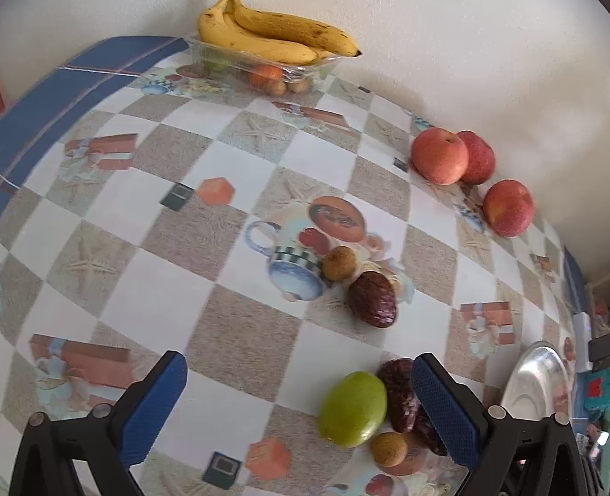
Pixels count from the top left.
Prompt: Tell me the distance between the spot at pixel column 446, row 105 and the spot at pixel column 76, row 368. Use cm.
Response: About 53.2 cm

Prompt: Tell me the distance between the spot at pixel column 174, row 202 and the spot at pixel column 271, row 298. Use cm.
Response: About 10.5 cm

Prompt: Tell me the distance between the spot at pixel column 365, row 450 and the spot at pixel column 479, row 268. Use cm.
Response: About 21.5 cm

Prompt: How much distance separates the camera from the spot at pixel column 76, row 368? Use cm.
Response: About 11.5 cm

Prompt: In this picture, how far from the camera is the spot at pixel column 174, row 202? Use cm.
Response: About 19.0 cm

